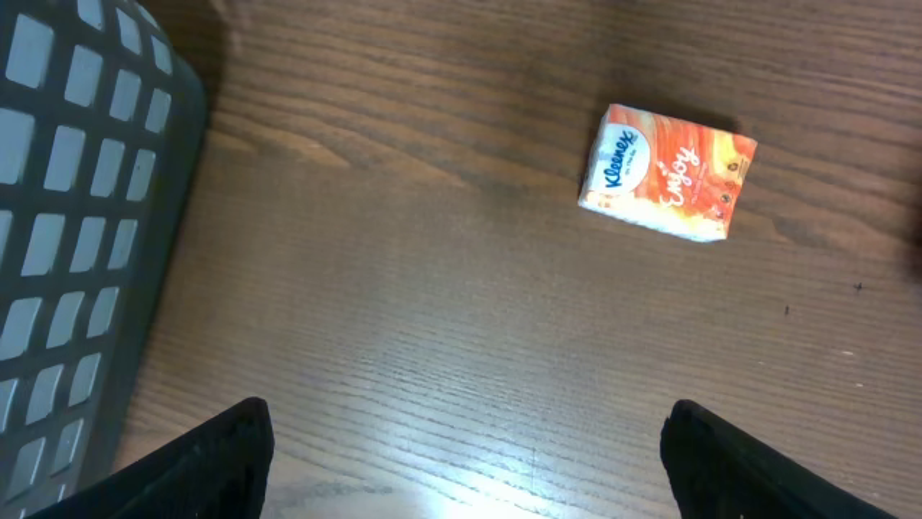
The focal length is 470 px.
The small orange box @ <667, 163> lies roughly 187 mm from the fingertips.
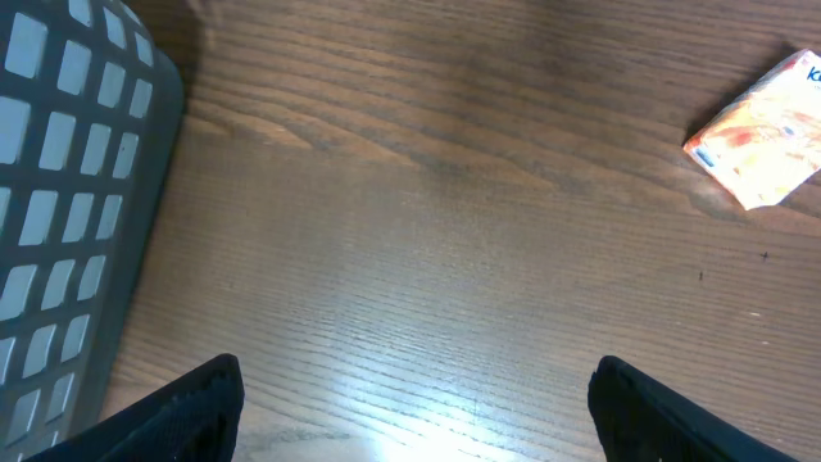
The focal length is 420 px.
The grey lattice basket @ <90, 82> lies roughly 214 mm from the fingertips.
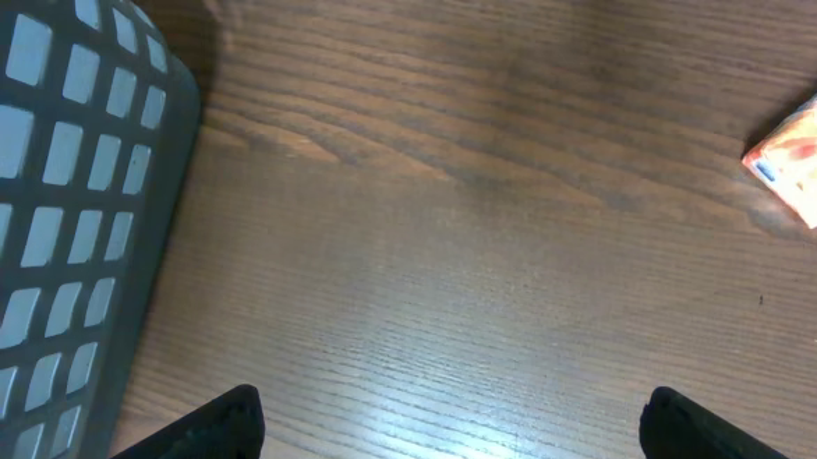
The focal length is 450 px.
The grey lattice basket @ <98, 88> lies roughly 215 mm from the fingertips.
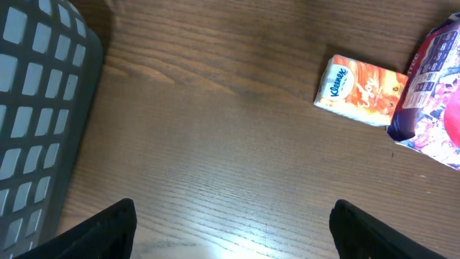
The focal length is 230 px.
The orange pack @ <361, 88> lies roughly 200 mm from the fingertips.
